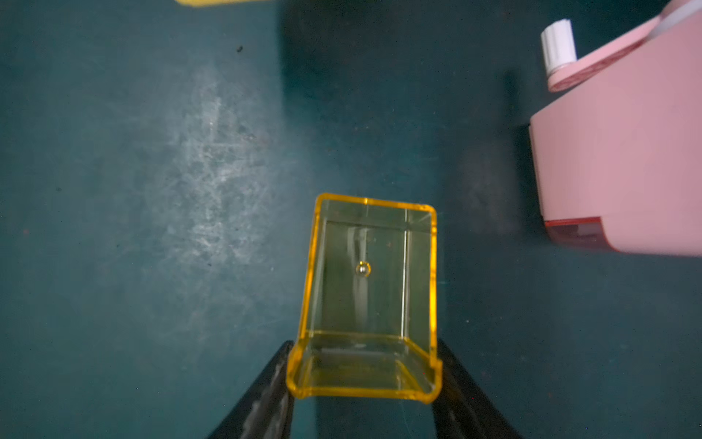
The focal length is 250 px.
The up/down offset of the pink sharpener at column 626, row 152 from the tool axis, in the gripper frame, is 6.7cm up.
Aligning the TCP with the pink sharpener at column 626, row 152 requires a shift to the right.
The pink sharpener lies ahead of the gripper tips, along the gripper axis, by 2.7cm.
